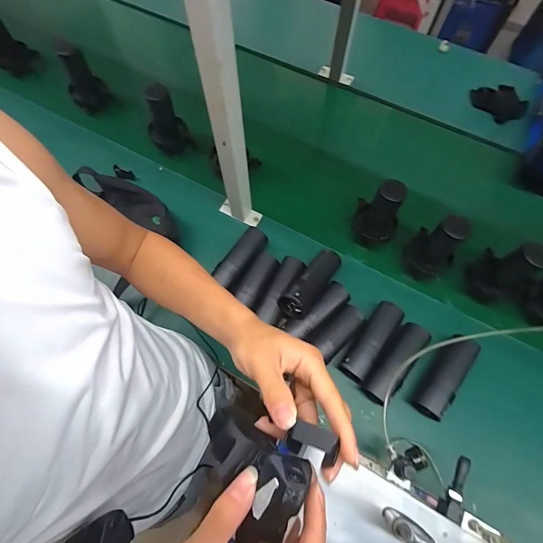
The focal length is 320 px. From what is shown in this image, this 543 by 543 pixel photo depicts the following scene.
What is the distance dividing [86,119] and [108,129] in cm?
6.0

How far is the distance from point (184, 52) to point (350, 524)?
1.341 m

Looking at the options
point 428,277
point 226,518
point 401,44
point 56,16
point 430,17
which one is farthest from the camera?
point 430,17

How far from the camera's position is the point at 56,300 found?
0.755 ft

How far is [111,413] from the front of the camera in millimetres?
286

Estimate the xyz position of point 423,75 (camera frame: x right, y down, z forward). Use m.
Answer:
(0.513, -0.664, 1.068)

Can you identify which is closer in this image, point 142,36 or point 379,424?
point 379,424

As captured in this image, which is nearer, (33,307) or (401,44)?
(33,307)

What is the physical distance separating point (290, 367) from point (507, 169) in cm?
91.4

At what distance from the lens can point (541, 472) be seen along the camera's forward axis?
575 millimetres

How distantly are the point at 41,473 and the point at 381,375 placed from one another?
50.6 centimetres

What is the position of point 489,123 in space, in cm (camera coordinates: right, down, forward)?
(62.9, -42.7, 91.1)

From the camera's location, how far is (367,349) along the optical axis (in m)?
0.604

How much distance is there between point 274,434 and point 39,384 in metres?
0.174

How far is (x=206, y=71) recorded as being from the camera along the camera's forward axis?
416mm

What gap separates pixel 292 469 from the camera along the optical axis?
0.210 metres

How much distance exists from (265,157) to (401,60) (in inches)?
26.91

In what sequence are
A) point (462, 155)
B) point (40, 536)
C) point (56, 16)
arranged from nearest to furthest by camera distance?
1. point (40, 536)
2. point (462, 155)
3. point (56, 16)

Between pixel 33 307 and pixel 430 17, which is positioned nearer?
pixel 33 307

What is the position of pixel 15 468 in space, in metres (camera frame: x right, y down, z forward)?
(-0.165, 0.127, 0.203)

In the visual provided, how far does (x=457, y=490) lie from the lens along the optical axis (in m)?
0.484

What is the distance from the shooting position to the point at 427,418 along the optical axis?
1.978 feet

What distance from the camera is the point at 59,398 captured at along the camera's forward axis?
8.97 inches
